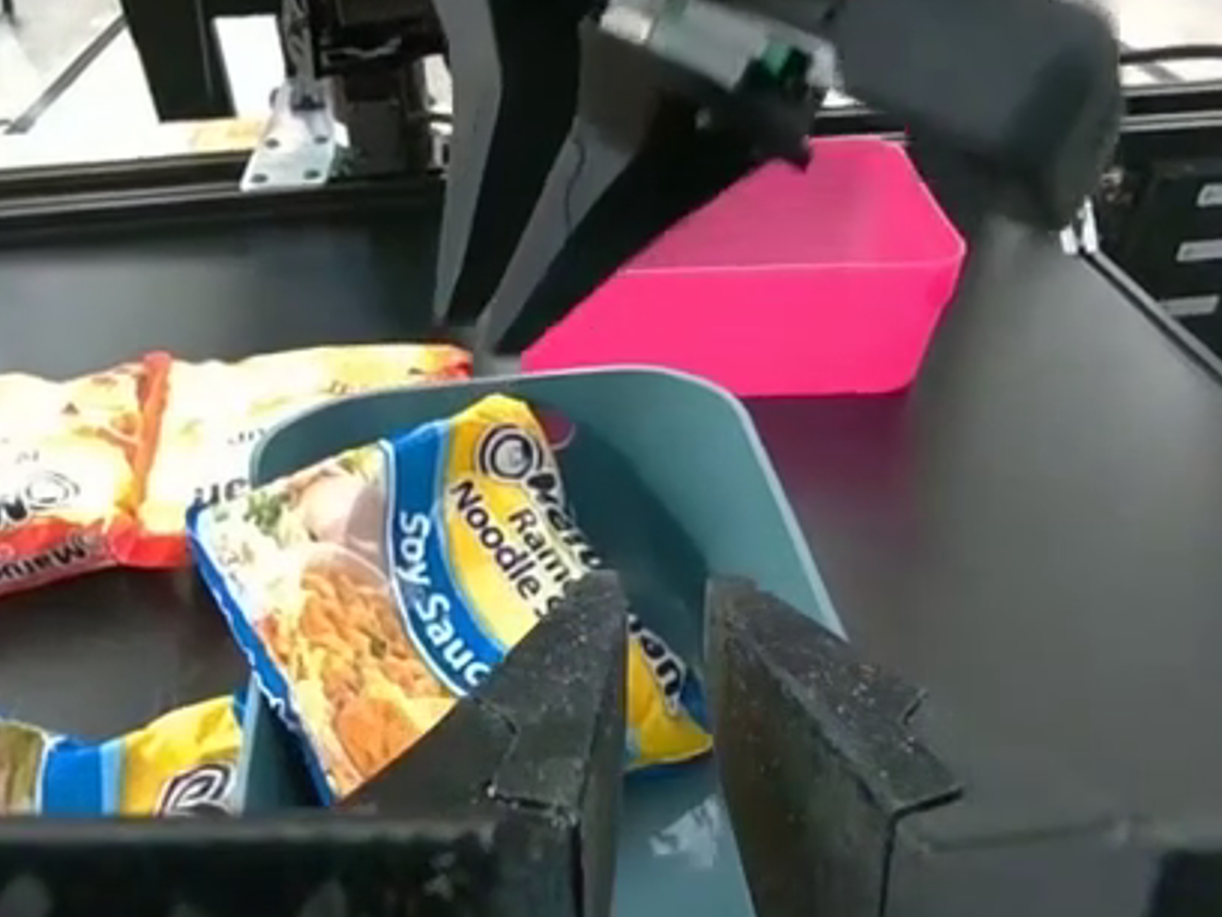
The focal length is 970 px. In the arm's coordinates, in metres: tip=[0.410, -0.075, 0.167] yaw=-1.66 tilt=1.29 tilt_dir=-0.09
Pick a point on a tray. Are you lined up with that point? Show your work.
Tray: pixel (735, 480)
Spot straight below the gripper: below the image
Error right in the image: about 0.034 m
Error up in the image: about 0.146 m
Image right, in the arm's axes = (cos(yaw), sin(yaw)) = (cos(-1.66), sin(-1.66)) = (-0.089, -0.996)
Image up, in the arm's axes = (-sin(yaw), cos(yaw)) = (0.996, -0.089)
Move = error right * image right + error up * image up = 0.034 * (-0.089, -0.996) + 0.146 * (0.996, -0.089) = (0.142, -0.047) m
Goal = tip + move = (0.410, -0.075) + (0.142, -0.047) = (0.552, -0.122) m
Distance to move = sqrt(0.142^2 + (-0.047)^2) = 0.150 m
Lined up (within 0.02 m)? 0.150 >= 0.02, so no
